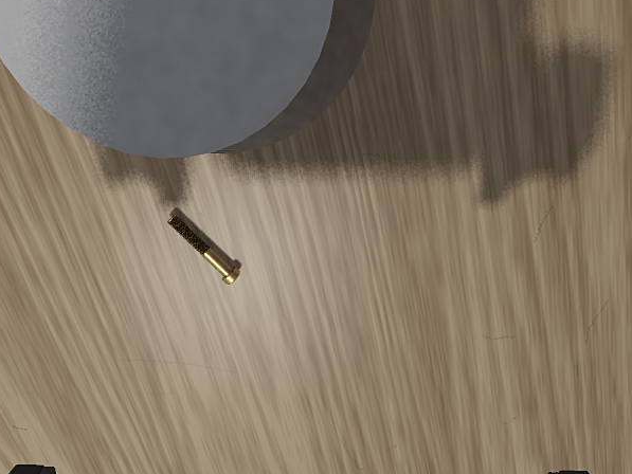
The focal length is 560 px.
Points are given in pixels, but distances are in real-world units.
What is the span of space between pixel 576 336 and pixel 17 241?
0.645 feet

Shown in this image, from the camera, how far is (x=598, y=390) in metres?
0.215

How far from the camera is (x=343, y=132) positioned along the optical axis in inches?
6.90

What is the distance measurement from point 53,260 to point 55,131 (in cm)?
4.4

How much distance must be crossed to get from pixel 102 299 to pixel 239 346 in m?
0.050

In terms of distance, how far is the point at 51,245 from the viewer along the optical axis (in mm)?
185

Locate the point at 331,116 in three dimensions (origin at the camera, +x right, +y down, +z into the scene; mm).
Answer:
(5, -37, 173)

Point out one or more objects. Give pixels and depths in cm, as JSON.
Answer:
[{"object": "bolt", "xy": [204, 251], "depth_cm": 18.3}, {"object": "bottle", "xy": [180, 58], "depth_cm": 4.8}]

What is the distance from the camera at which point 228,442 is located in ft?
0.715

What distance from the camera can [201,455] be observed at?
0.220 meters

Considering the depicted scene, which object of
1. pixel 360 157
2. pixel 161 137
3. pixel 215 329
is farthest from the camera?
pixel 215 329

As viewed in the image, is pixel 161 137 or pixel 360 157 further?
pixel 360 157

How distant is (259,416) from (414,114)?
12.4 centimetres

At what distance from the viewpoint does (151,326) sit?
0.198 metres

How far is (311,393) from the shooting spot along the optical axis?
211 mm

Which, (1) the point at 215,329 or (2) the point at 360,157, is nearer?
(2) the point at 360,157

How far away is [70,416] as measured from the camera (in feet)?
0.691

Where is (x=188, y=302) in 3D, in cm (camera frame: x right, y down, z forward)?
(-4.4, 2.3, 19.5)
